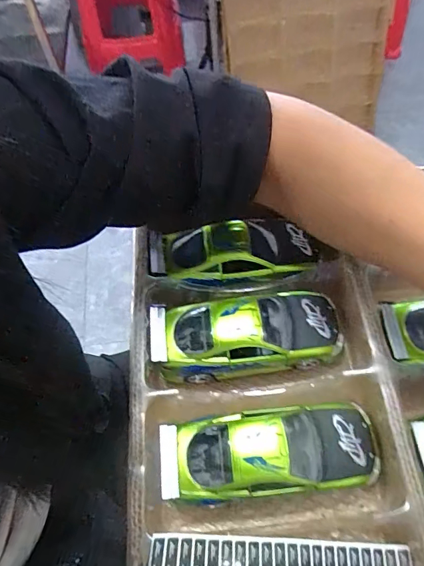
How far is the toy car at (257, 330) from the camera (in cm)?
28.6
